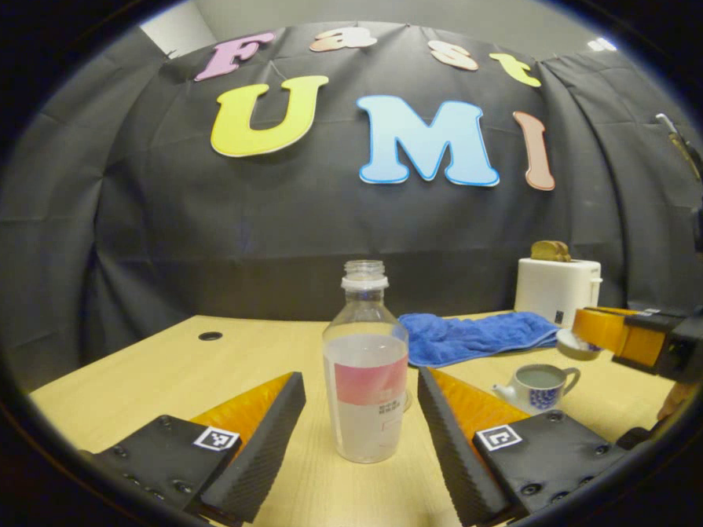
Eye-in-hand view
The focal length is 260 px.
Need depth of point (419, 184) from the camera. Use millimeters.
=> Depth: 579 millimeters.
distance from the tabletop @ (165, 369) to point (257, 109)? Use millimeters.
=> That's roughly 762 millimeters.
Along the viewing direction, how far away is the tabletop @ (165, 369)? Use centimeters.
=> Approximately 31.4 centimeters.
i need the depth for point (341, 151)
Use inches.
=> The camera is 22.6 inches from point (341, 151).
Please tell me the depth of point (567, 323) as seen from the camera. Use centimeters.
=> I'd say 38.1 centimeters.
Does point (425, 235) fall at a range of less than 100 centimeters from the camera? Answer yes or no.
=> yes
